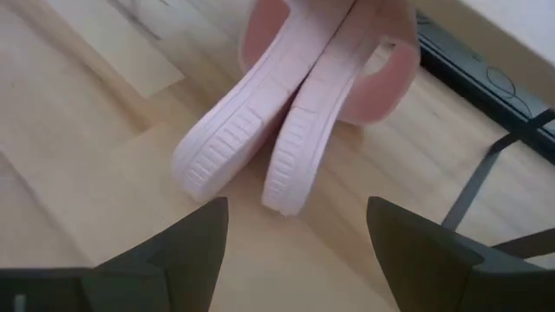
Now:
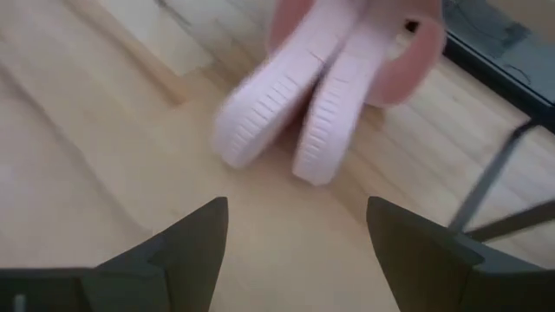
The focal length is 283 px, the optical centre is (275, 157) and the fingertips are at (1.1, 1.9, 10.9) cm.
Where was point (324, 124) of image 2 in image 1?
[289, 159]
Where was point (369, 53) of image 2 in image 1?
[339, 78]
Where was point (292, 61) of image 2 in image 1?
[256, 93]
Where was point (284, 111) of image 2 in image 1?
[245, 147]
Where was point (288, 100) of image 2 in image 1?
[250, 135]
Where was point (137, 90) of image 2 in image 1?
[99, 114]
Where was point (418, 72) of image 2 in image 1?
[394, 92]
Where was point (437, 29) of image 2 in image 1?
[412, 50]
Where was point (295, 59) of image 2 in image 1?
[259, 90]
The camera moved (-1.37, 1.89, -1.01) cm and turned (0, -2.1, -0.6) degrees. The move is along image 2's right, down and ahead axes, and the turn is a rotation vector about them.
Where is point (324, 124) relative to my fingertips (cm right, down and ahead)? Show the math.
In image 1: (289, 159)
Lens distortion: small
Corrected for the turn = (289, 159) rotated by (0, 2.1, 0.6) degrees = (299, 159)
Disparity in y = 159 - 124 = 35 px
Pixels from centre = 159 - 157 = 2 px
Depth = (focal length × move down - pixels from centre × move ahead) / disparity = (283 × 1.89 - 2 × (-1.01)) / 35 = (534.87 - (-2.02)) / 35 = 536.89 / 35 = 15.3 cm
Right of the camera = (x - centre x) × depth / focal length = (324 - 275) × 15.3 / 283 = 2.6 cm
Down from the camera = (y - centre y) × depth / focal length = (124 - 157) × 15.3 / 283 = -1.8 cm
From the fingertips = (right, down, depth) - fingertips = (2.6, -1.8, 15.3) - (1.1, 1.9, 10.9) = (1.5, -3.7, 4.4) cm
Between the fingers? no
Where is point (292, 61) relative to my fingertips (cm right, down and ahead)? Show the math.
In image 1: (256, 93)
Lens distortion: small
Corrected for the turn = (256, 93) rotated by (0, 2.1, 0.6) degrees = (267, 93)
Disparity in y = 93 - 61 = 32 px
Pixels from centre = 93 - 157 = -64 px
Depth = (focal length × move down - pixels from centre × move ahead) / disparity = (283 × 1.89 - (-64) × (-1.01)) / 32 = (534.87 - 64.64) / 32 = 470.23 / 32 = 14.7 cm
Right of the camera = (x - centre x) × depth / focal length = (292 - 275) × 14.7 / 283 = 0.9 cm
Down from the camera = (y - centre y) × depth / focal length = (61 - 157) × 14.7 / 283 = -5.0 cm
From the fingertips = (right, down, depth) - fingertips = (0.9, -5.0, 14.7) - (1.1, 1.9, 10.9) = (-0.2, -6.9, 3.8) cm
Between the fingers? no
